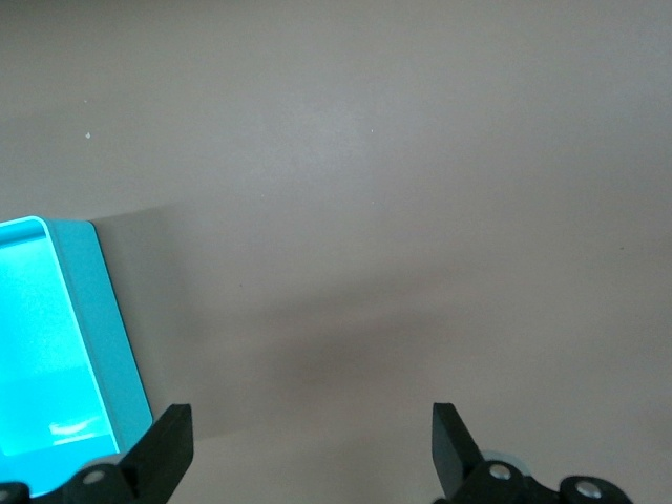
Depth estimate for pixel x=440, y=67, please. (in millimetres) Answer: The camera is 517mm from pixel x=440, y=67.
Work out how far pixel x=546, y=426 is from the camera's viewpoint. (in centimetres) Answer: 59cm.
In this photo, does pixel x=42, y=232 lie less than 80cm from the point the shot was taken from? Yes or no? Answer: yes
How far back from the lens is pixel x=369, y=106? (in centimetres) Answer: It's roughly 52cm from the lens.
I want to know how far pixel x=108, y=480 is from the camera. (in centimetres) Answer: Somewhere near 10cm.
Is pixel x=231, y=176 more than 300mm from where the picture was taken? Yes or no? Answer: yes
